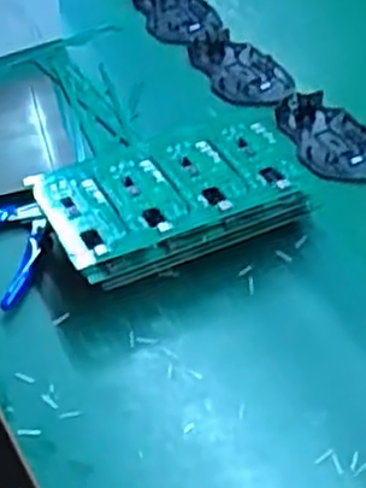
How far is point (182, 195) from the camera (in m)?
0.606
